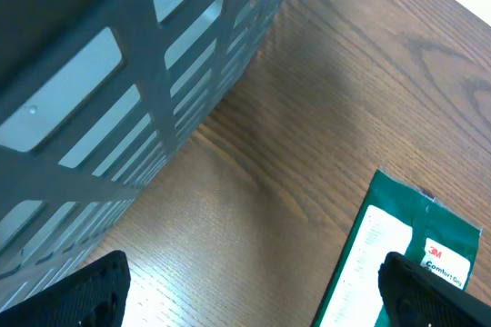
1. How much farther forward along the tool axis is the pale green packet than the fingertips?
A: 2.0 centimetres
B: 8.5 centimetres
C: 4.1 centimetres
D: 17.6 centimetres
D: 17.6 centimetres
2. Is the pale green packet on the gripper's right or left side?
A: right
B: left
A: right
